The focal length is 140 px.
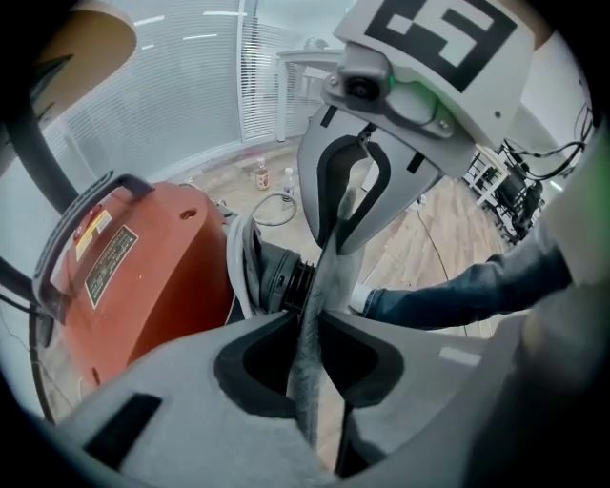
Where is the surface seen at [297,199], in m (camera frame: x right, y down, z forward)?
(-0.039, -0.215, 0.749)

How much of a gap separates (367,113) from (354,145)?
24 mm

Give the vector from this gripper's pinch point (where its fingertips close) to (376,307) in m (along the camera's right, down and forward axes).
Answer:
(0.229, 0.170, 0.310)

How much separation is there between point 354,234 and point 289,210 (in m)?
0.622

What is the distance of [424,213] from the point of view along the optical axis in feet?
2.967

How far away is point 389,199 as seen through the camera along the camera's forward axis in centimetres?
8.8

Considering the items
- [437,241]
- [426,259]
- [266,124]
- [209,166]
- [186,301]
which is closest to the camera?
[186,301]

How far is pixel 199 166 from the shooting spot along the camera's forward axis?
0.840 m

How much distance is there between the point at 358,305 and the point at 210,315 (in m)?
0.498

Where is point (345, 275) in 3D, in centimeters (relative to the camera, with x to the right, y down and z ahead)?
(3.6, 3.2, 12.2)

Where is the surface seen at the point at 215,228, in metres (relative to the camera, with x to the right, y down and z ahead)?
(-0.064, -0.008, 0.094)

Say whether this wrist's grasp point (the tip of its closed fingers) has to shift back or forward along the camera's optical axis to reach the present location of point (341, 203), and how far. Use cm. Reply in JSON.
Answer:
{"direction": "forward", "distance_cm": 2.4}

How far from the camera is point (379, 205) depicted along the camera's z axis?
93mm

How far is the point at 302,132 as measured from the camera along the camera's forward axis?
134.8 cm

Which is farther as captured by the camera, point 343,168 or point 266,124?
point 266,124

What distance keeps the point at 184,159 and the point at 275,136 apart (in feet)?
2.690

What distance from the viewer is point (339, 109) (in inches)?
2.99

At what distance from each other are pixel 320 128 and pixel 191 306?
14.4cm

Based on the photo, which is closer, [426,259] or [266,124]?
[426,259]

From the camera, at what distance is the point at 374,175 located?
814 mm

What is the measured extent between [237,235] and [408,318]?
1.570 feet

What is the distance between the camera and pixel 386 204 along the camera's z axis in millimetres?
91

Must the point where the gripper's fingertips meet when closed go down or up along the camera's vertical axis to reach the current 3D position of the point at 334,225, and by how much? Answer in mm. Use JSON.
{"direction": "up", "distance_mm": 67}

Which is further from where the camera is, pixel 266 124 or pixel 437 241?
pixel 266 124

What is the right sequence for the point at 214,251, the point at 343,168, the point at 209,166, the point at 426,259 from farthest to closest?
the point at 209,166, the point at 426,259, the point at 343,168, the point at 214,251

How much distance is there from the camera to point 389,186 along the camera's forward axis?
0.084 metres

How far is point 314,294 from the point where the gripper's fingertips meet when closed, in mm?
10
